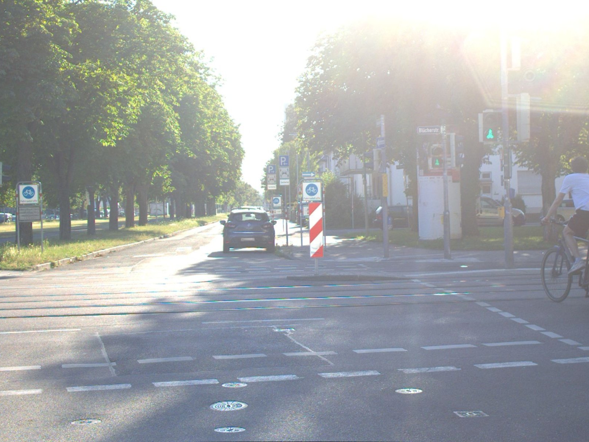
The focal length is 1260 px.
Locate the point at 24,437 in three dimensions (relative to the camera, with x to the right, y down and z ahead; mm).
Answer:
(-1802, 1435, 8420)

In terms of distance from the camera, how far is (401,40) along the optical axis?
139 ft

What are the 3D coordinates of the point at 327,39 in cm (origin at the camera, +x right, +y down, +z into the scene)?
(150, -819, 5726)

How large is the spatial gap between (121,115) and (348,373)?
44329 mm

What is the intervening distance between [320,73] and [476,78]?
753 inches

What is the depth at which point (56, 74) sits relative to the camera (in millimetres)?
37114

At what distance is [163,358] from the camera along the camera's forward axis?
12060 mm

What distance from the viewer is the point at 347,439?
26.7 ft

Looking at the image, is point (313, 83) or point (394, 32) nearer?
point (394, 32)

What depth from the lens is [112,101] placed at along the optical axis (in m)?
52.1

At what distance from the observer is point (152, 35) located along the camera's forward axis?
51.3 metres

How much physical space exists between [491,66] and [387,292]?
19.1m

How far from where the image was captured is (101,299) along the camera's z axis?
19607 millimetres

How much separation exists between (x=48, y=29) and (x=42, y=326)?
22.7 m

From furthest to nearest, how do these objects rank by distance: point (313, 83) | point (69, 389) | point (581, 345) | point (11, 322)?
point (313, 83)
point (11, 322)
point (581, 345)
point (69, 389)

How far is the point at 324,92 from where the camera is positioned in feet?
150

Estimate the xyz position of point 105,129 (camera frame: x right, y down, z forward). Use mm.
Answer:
(-7695, -3698, 51463)

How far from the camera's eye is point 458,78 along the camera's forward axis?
35702mm

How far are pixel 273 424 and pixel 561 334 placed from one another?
544cm

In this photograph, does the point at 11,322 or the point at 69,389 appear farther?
the point at 11,322

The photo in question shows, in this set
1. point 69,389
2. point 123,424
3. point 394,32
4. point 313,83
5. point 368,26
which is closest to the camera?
point 123,424

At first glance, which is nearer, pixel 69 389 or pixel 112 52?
pixel 69 389

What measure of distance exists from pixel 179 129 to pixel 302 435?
62.4m
